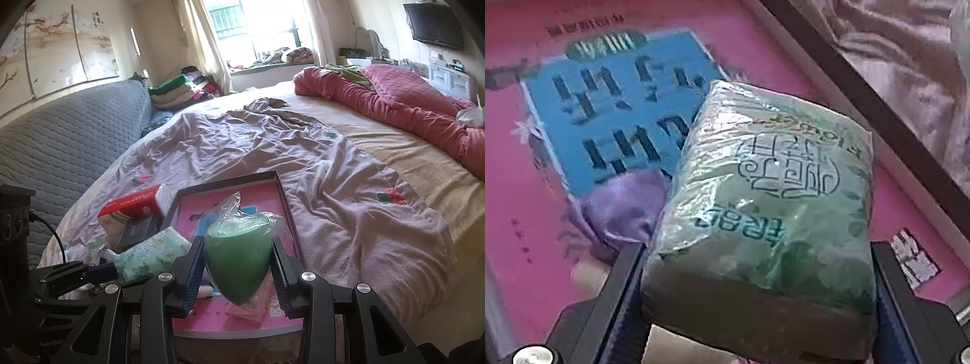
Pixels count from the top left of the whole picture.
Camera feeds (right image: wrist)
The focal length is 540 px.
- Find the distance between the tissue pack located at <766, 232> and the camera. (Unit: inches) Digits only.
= 4.1
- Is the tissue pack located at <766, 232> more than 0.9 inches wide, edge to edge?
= Yes.
